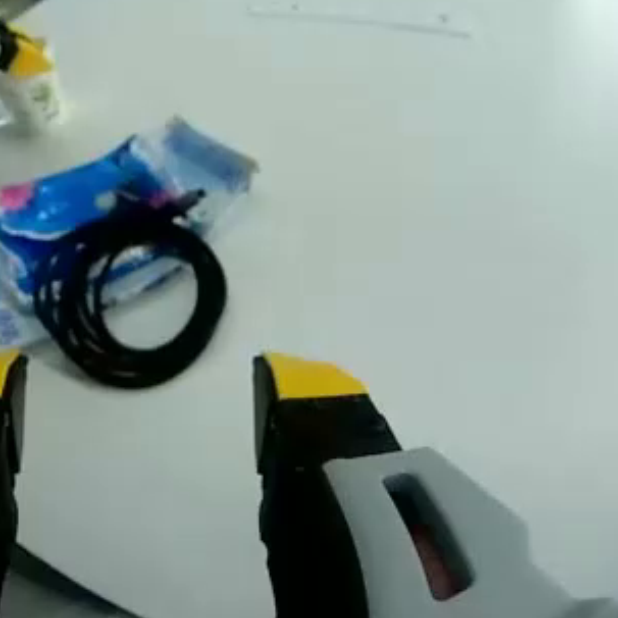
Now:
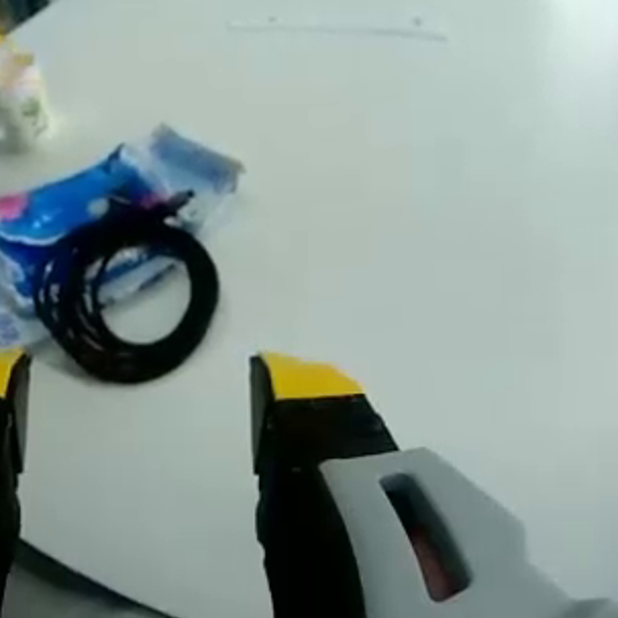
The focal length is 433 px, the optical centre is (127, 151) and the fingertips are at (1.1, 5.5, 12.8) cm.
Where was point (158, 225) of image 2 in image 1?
[166, 224]
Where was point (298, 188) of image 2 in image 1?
[314, 189]
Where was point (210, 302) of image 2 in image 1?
[216, 306]
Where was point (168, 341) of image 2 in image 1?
[171, 347]
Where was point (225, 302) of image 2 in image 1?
[232, 306]
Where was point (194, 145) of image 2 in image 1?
[209, 141]
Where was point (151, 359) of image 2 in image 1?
[154, 365]
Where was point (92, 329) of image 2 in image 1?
[93, 331]
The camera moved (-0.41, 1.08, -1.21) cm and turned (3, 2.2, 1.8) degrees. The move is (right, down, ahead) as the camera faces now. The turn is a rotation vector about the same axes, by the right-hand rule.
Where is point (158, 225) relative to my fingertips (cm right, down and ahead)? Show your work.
Same point in image 1: (166, 224)
Lens distortion: small
Corrected for the turn = (166, 224) rotated by (-3, -2.2, -1.8) degrees = (152, 246)
Disparity in y = 246 - 225 = 21 px
Pixels from centre = 246 - 151 = 95 px
Depth = (focal length · move down - pixels from centre · move ahead) / disparity = (433 · 1.08 - 95 · (-1.21)) / 21 = (467.64 - (-114.95)) / 21 = 582.59 / 21 = 27.7 cm
Right of the camera = (x - centre x) · depth / focal length = (158 - 127) · 27.7 / 433 = 2.0 cm
Down from the camera = (y - centre y) · depth / focal length = (225 - 151) · 27.7 / 433 = 4.7 cm
Offset = (right, down, depth) - fingertips = (2.0, 4.7, 27.7) - (1.1, 5.5, 12.8) = (0.9, -0.8, 14.9) cm
Between the fingers? no
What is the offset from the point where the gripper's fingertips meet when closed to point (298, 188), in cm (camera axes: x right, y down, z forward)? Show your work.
Same point in image 1: (314, 189)
Lens distortion: large, but it has little effect on this depth
Corrected for the turn = (314, 189) rotated by (-3, -2.2, -1.8) degrees = (297, 206)
Disparity in y = 206 - 188 = 18 px
Pixels from centre = 206 - 151 = 55 px
Depth = (focal length · move down - pixels from centre · move ahead) / disparity = (433 · 1.08 - 55 · (-1.21)) / 18 = (467.64 - (-66.55)) / 18 = 534.19 / 18 = 29.7 cm
Right of the camera ≈ 12.5 cm
Down from the camera ≈ 2.7 cm
Offset = (right, down, depth) - fingertips = (12.5, 2.7, 29.7) - (1.1, 5.5, 12.8) = (11.4, -2.8, 16.9) cm
Between the fingers? no
